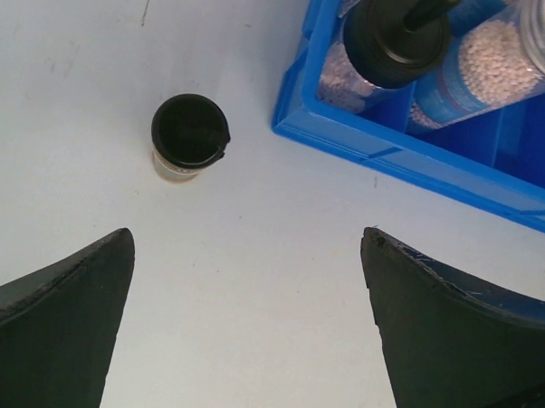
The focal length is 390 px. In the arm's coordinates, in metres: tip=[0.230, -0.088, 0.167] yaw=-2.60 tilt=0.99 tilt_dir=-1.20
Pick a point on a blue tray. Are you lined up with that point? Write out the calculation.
Blue tray: at (532, 161)
Spot straight below the gripper: (196, 232)
Offset right in the picture ≈ 0.311 m
Offset up in the picture ≈ 0.063 m
Picture right, in the arm's axes = (cos(yaw), sin(yaw)) = (cos(-2.60), sin(-2.60)) = (-0.857, -0.516)
Picture up, in the arm's axes = (-sin(yaw), cos(yaw)) = (0.516, -0.857)
Move = offset right × picture right + offset up × picture up = 0.311 × (-0.857, -0.516) + 0.063 × (0.516, -0.857) = (-0.234, -0.214) m
Goal = tip + move = (0.230, -0.088) + (-0.234, -0.214) = (-0.004, -0.302) m
Distance to move = √((-0.234)² + (-0.214)²) = 0.317 m
Lined up (within 0.02 m)? 0.317 ≥ 0.02, so no
